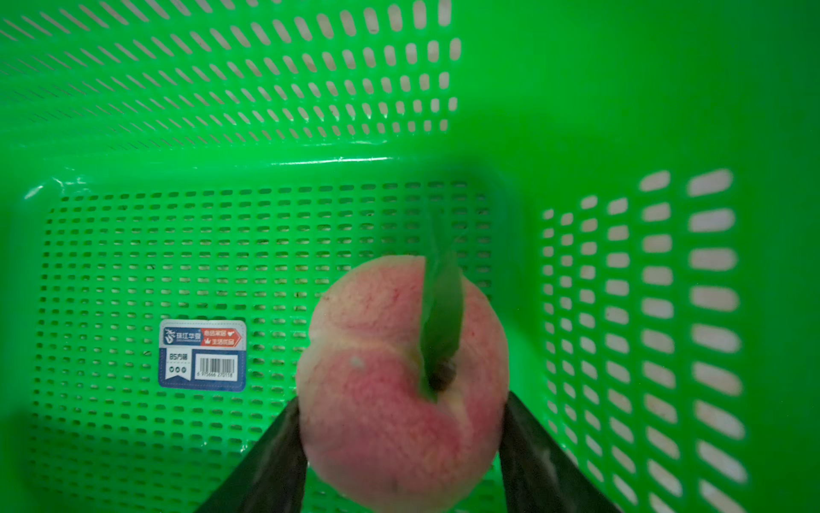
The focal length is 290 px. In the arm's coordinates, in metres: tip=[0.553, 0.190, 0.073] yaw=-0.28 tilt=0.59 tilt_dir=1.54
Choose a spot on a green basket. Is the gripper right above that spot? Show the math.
Green basket: pixel (232, 145)
Spot straight below the gripper: (402, 412)
Offset right in the picture ~ -0.098 m
Offset up in the picture ~ 0.106 m
Picture right, in the arm's axes = (cos(yaw), sin(yaw)) = (cos(-0.28), sin(-0.28)) = (0.961, -0.276)
Picture up, in the arm's axes = (-sin(yaw), cos(yaw)) = (0.276, 0.961)
Move = offset right * picture right + offset up * picture up = -0.098 * (0.961, -0.276) + 0.106 * (0.276, 0.961) = (-0.065, 0.129) m
Target = tip + move = (0.553, 0.190) + (-0.065, 0.129) = (0.488, 0.319) m
Distance to move = sqrt((-0.065)**2 + 0.129**2) = 0.144 m
Lined up (within 0.02 m)? 0.144 >= 0.02, so no
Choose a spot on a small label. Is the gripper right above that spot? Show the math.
Small label: pixel (203, 348)
Spot straight below the gripper: (402, 412)
Offset right in the picture ~ -0.121 m
Offset up in the picture ~ 0.005 m
Picture right, in the arm's axes = (cos(yaw), sin(yaw)) = (cos(-0.28), sin(-0.28)) = (0.961, -0.276)
Picture up, in the arm's axes = (-sin(yaw), cos(yaw)) = (0.276, 0.961)
Move = offset right * picture right + offset up * picture up = -0.121 * (0.961, -0.276) + 0.005 * (0.276, 0.961) = (-0.115, 0.038) m
Target = tip + move = (0.553, 0.190) + (-0.115, 0.038) = (0.438, 0.228) m
Distance to move = sqrt((-0.115)**2 + 0.038**2) = 0.121 m
Lined up (within 0.02 m)? 0.121 >= 0.02, so no
